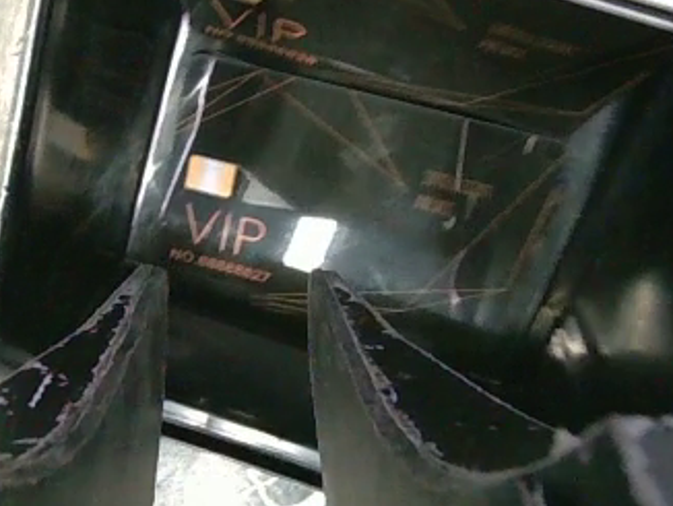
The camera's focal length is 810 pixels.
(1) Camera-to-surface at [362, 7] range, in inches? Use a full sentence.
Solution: From the lens, the surface at [362, 7] is about 5.5 inches away.
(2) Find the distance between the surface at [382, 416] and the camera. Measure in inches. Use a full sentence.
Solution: The z-distance from the camera to the surface at [382, 416] is 3.3 inches.
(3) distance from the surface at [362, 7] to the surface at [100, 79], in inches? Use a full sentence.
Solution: The distance from the surface at [362, 7] to the surface at [100, 79] is 1.9 inches.
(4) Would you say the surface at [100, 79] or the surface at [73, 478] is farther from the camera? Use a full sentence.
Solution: Ranking the surface at [100, 79] and the surface at [73, 478] by depth, the farther comes out as the surface at [100, 79].
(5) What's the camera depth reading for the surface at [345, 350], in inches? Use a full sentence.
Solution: The distance between the lens and the surface at [345, 350] is 4.2 inches.
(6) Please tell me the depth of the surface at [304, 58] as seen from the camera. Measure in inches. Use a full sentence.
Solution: The camera sees the surface at [304, 58] at a depth of 6.6 inches.
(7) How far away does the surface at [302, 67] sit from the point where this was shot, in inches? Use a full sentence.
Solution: The surface at [302, 67] is at a depth of 6.7 inches.
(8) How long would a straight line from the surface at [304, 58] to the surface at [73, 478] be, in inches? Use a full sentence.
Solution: The segment joining the surface at [304, 58] and the surface at [73, 478] has a length of 4.6 inches.
